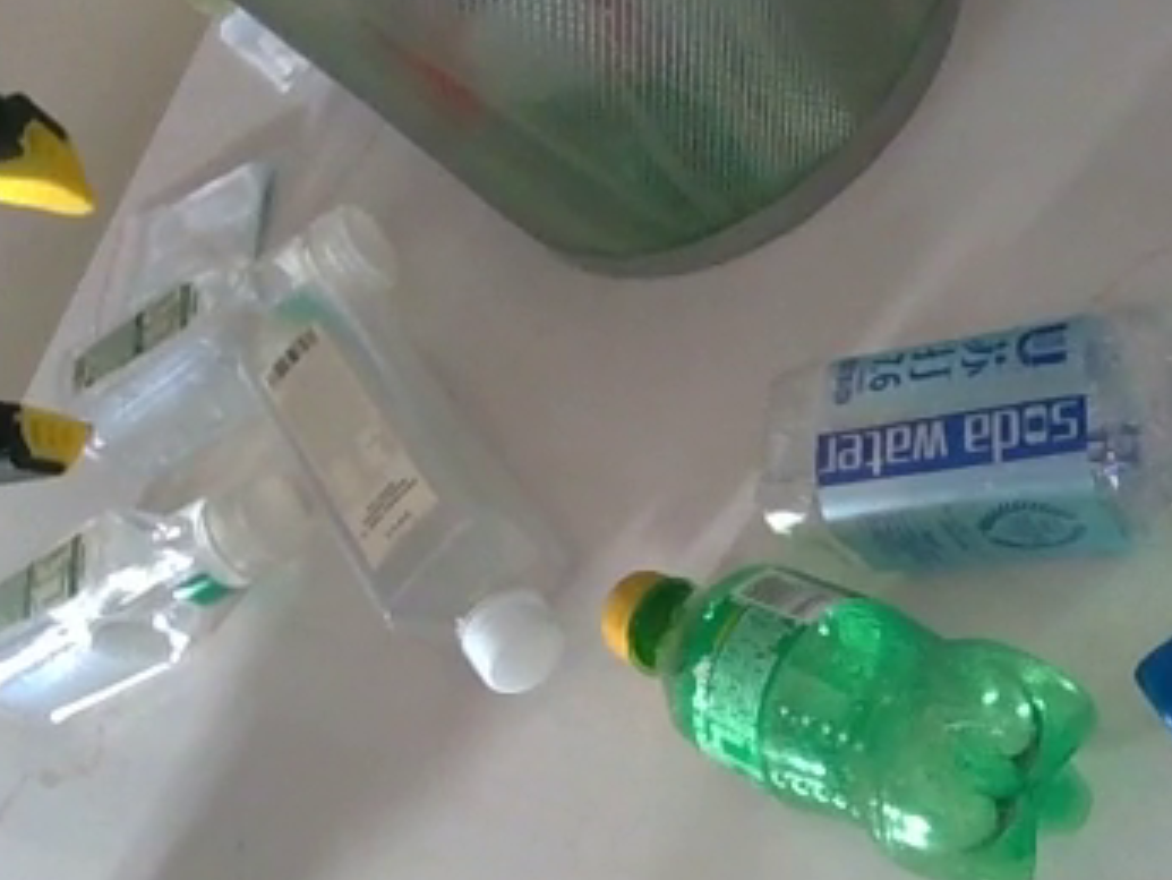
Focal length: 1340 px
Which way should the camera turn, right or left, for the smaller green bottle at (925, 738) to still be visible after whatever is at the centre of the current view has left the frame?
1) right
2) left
1
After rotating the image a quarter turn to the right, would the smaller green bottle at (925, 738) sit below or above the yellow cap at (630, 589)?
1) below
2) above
1
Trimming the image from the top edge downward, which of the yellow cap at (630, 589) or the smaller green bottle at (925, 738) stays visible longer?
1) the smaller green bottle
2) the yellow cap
1
